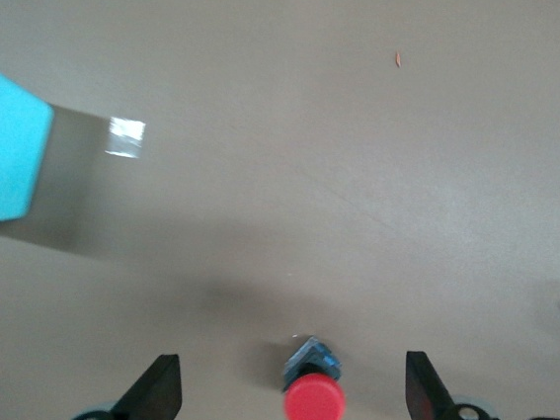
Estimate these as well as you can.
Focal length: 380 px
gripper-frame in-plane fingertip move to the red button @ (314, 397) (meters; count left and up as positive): (-0.007, -0.058)
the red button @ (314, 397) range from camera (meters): 0.239
